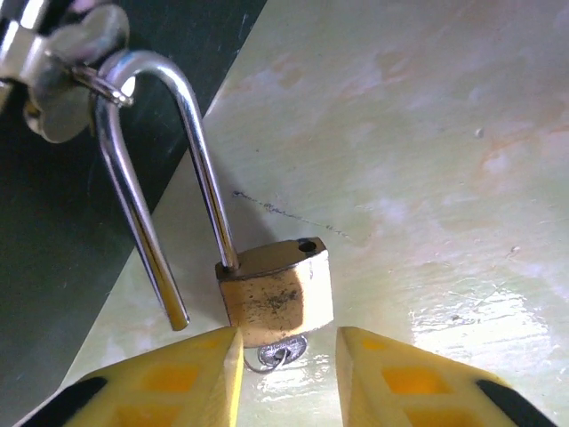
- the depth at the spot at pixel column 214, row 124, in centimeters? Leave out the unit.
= 10.9
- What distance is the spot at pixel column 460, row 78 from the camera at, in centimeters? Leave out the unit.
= 9.8
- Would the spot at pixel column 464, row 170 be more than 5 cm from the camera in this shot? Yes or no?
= Yes.
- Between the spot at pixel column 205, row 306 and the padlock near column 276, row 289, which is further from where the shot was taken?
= spot at pixel column 205, row 306
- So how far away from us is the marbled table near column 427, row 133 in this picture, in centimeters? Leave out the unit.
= 10.1
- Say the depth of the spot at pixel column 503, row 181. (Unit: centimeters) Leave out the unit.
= 10.0
